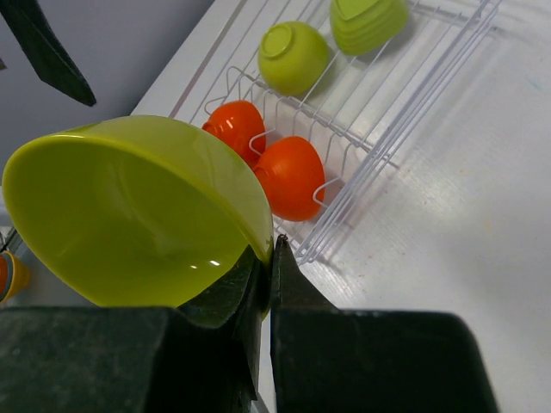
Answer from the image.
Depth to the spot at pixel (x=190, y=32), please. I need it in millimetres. 755 millimetres
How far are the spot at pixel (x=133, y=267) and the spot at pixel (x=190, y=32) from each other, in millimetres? 726 millimetres
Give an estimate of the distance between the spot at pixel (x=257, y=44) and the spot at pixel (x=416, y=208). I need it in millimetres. 409 millimetres
